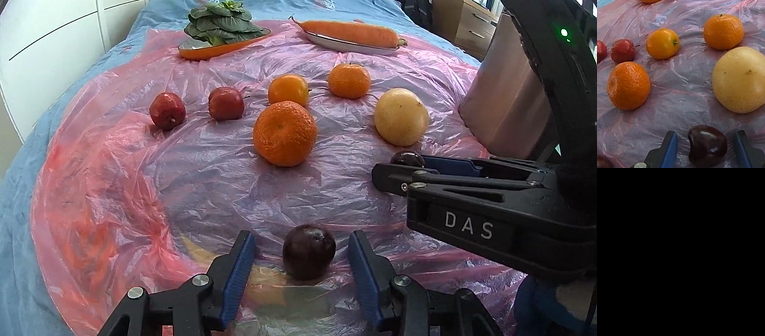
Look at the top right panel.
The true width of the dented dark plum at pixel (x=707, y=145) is 2.5 cm.
